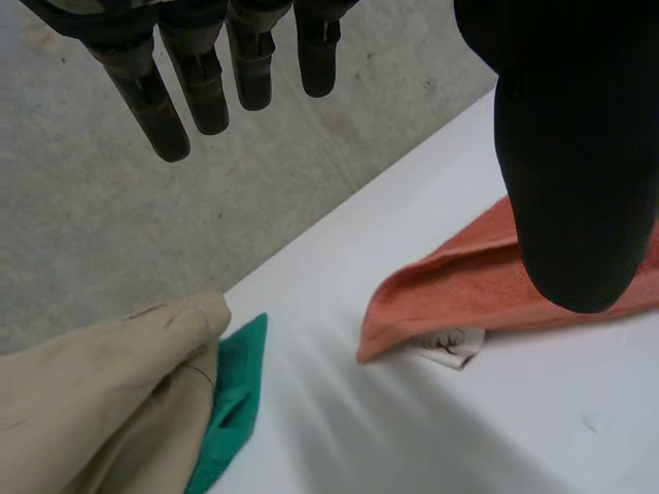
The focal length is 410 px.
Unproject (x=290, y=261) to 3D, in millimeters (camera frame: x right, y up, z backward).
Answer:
(-56, -16, -570)

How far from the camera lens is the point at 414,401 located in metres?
0.23

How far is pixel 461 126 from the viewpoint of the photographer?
650mm

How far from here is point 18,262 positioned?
531mm

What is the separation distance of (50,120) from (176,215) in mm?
193

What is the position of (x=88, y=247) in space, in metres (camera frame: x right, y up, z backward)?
(-0.337, 0.004, -0.557)

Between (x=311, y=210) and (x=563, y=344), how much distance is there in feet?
1.61

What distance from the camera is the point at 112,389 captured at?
0.23 meters

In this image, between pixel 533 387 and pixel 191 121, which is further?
pixel 191 121

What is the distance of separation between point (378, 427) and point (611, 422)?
0.379 feet

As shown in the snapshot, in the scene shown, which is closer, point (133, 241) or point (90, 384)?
point (90, 384)

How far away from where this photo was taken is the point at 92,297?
22.47 inches

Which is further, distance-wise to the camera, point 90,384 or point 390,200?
point 390,200

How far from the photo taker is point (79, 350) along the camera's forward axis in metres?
0.30

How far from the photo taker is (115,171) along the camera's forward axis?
553 millimetres

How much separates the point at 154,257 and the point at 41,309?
161 mm

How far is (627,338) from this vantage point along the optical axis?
193 mm
